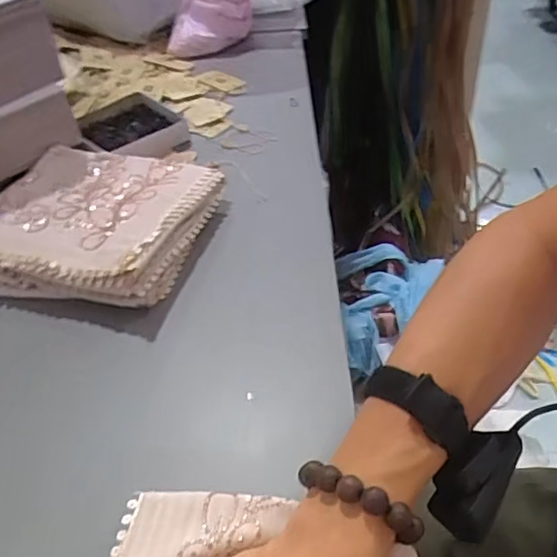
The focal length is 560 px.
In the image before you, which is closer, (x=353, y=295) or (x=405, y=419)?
(x=405, y=419)

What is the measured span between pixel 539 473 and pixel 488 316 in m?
0.212

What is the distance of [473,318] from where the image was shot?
31.7cm

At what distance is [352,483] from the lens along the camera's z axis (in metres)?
0.282

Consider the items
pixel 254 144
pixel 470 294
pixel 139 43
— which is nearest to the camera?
pixel 470 294

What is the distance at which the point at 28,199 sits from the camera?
57.3cm

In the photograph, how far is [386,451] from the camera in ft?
0.966

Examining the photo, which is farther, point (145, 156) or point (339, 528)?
point (145, 156)

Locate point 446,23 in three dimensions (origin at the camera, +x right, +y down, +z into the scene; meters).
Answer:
(0.339, -0.504, 1.152)

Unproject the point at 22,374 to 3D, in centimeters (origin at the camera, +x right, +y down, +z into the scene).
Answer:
(-21.9, 8.4, 50.0)

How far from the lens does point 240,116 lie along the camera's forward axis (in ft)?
2.344

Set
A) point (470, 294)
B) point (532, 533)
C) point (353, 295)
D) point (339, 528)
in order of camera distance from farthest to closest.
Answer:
point (353, 295), point (532, 533), point (470, 294), point (339, 528)

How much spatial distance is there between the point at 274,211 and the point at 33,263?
0.235 metres

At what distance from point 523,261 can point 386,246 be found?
0.851m

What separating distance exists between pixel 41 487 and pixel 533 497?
0.405m

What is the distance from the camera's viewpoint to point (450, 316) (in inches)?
12.69

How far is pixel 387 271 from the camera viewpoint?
1.094 meters

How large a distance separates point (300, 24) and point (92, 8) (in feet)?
0.998

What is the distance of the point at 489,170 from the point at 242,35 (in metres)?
1.103

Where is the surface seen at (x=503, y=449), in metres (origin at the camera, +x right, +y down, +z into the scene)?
(0.135, 0.102, 0.319)

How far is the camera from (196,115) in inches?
28.19

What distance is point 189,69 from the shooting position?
2.680 feet

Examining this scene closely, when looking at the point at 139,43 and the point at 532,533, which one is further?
the point at 139,43
